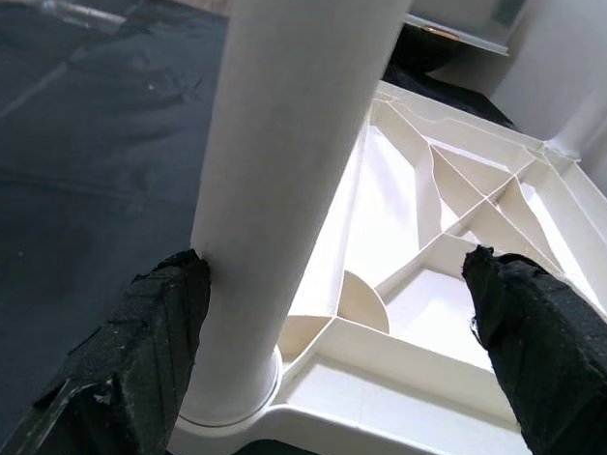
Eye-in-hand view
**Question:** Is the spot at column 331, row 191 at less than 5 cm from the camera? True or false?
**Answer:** False.

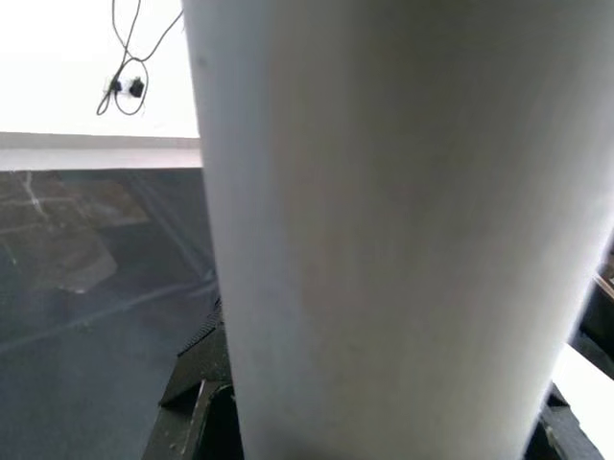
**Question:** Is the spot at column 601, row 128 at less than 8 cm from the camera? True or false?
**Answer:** True.

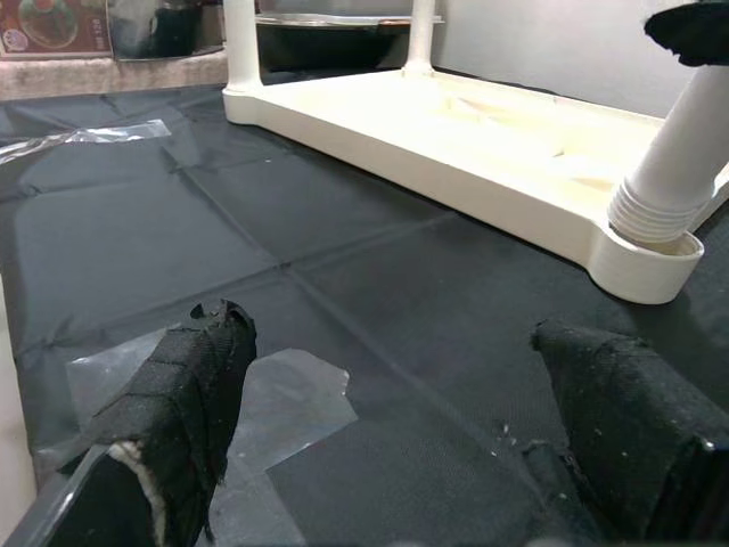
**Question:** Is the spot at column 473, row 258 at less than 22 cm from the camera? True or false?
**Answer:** False.

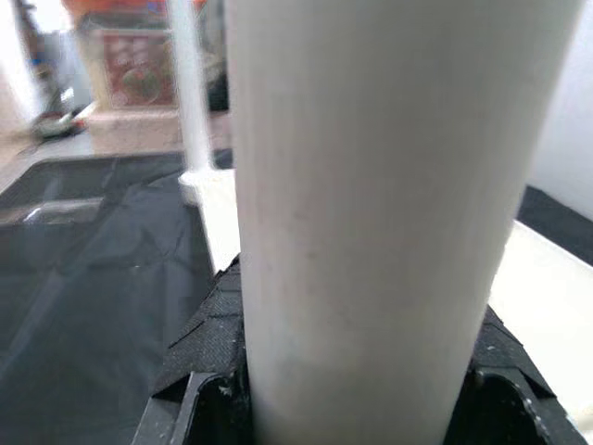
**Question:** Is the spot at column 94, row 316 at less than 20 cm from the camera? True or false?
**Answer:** False.

